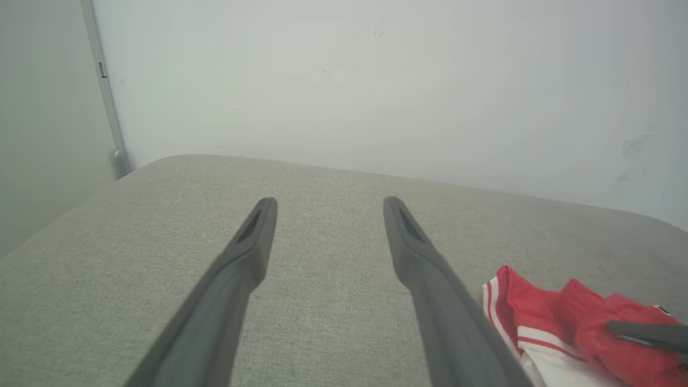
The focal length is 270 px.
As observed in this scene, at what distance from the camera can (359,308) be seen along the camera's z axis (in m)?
0.248

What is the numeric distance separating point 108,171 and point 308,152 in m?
0.544

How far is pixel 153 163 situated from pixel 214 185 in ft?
0.549

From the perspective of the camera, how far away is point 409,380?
205 millimetres

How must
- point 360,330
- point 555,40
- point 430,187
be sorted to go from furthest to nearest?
point 555,40, point 430,187, point 360,330

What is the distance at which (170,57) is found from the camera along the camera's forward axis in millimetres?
619

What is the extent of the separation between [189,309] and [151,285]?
0.762ft

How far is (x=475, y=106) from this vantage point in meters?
0.653

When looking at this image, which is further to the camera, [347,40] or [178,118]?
[178,118]

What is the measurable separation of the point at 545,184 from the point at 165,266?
35.18 inches

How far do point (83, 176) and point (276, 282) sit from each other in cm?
68.9

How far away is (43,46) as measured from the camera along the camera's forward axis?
47.8 centimetres

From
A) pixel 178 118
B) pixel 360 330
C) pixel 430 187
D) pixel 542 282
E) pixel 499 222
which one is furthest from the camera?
pixel 178 118

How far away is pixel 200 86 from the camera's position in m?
0.653

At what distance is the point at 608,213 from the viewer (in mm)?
511

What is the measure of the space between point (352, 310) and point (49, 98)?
2.412 feet

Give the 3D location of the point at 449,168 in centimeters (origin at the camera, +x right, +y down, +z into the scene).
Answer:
(28.4, -6.8, 73.4)

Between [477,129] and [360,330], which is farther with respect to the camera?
[477,129]

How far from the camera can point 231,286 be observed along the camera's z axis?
0.070 meters

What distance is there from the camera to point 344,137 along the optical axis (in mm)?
703

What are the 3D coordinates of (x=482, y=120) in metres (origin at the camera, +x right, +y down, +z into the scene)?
(0.344, -0.182, 0.669)

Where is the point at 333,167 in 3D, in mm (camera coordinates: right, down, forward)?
(-28, -74, 743)

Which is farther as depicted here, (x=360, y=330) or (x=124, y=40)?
(x=124, y=40)
